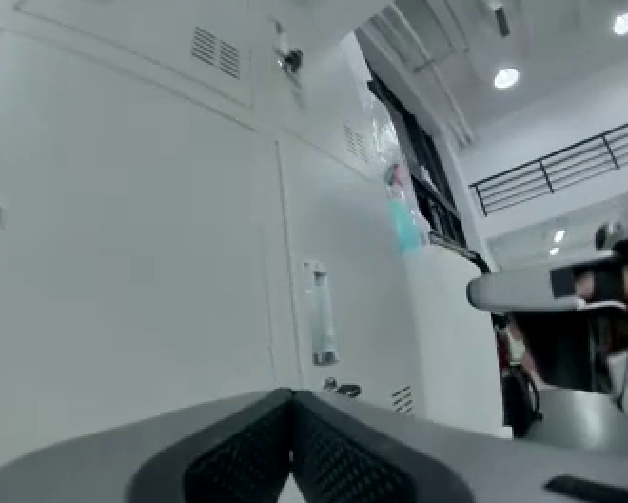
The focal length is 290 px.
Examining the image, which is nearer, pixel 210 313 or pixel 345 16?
pixel 210 313

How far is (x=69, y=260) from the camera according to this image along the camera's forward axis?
13.5 cm

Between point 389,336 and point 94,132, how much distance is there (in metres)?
0.41

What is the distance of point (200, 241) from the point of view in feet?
0.69

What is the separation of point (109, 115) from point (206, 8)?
25.9 cm

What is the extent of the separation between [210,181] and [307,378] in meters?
0.20

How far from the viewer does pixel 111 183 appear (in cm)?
16.6

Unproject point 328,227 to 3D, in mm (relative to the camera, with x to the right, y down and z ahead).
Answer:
(18, -30, 355)

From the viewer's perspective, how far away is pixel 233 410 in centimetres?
8.7

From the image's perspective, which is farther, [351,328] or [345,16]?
[345,16]

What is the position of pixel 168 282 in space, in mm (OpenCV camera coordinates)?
(-100, 22, 182)

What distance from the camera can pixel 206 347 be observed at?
0.19m

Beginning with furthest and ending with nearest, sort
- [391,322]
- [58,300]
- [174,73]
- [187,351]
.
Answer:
[391,322], [174,73], [187,351], [58,300]

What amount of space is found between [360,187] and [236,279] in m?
0.31

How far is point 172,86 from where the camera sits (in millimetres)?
229

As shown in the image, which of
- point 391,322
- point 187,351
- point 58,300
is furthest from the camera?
point 391,322

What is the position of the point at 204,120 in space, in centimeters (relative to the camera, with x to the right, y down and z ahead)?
(-10.3, -12.6, 24.9)

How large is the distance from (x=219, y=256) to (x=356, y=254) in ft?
0.71

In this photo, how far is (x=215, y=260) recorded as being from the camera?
0.714 ft

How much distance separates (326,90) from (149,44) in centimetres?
35.0

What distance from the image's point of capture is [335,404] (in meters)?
0.10

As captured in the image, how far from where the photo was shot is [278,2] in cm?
49.5

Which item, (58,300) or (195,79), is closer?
(58,300)
